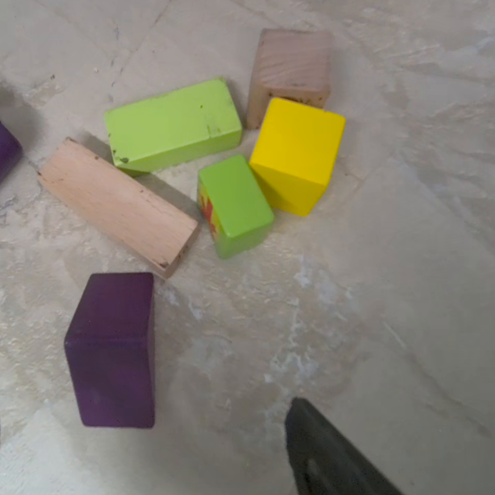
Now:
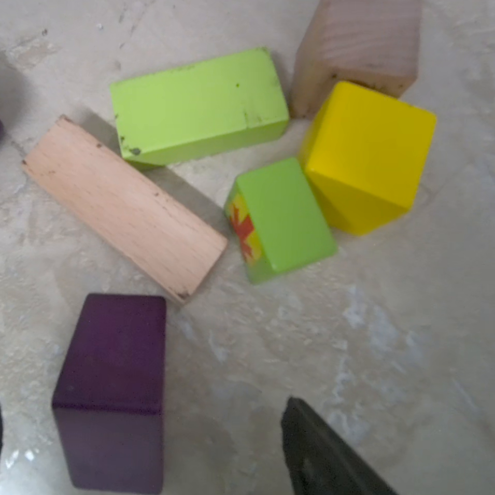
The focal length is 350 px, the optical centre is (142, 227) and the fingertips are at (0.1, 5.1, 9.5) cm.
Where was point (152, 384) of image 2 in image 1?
[141, 327]
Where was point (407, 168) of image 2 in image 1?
[324, 156]
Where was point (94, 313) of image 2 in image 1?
[96, 286]
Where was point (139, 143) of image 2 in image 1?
[127, 154]
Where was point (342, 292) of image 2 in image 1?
[293, 260]
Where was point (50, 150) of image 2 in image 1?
[58, 163]
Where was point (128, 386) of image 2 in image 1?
[122, 329]
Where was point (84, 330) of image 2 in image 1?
[87, 297]
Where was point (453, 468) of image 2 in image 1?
[387, 392]
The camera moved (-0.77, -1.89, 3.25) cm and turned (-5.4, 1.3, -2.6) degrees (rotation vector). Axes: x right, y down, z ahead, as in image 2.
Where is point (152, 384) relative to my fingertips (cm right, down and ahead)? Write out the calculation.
Match in image 1: (141, 327)
Lens distortion: small
Without the rotation = (141, 327) rotated by (5.4, -1.3, 2.6) degrees = (129, 292)
Disparity in y = 292 - 384 = -92 px
Pixels from centre = 292 - 227 = 65 px
Depth = (focal length · move down - pixels from centre · move ahead) / disparity = (350 · (-1.89) - 65 · 3.25) / (-92) = (-661.5 - 211.25) / (-92) = -872.75 / (-92) = 9.5 cm
Right of the camera ≈ 0.3 cm
Down from the camera ≈ 4.0 cm
From the fingertips = (right, down, depth) - fingertips = (0.3, 4.0, 9.5) - (0.1, 5.1, 9.5) = (0.2, -1.1, 0.0) cm
Between the fingers? yes
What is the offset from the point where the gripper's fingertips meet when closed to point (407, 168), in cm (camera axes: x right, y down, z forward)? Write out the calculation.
Match in image 1: (324, 156)
Lens distortion: small
Without the rotation = (324, 156) rotated by (5.4, -1.3, 2.6) degrees = (322, 130)
Disparity in x = 322 - 407 = -85 px
Pixels from centre = 322 - 142 = 180 px
Depth = (focal length · move right - pixels from centre · move ahead) / disparity = (350 · (-0.77) - 180 · 3.25) / (-85) = (-269.5 - 585) / (-85) = -854.5 / (-85) = 10.1 cm
Right of the camera = (x - centre x) · depth / focal length = (407 - 142) · 10.1 / 350 = 7.6 cm
Down from the camera = (y - centre y) · depth / focal length = (168 - 227) · 10.1 / 350 = -1.7 cm
From the fingertips = (right, down, depth) - fingertips = (7.6, -1.7, 10.1) - (0.1, 5.1, 9.5) = (7.5, -6.8, 0.6) cm
Between the fingers? no
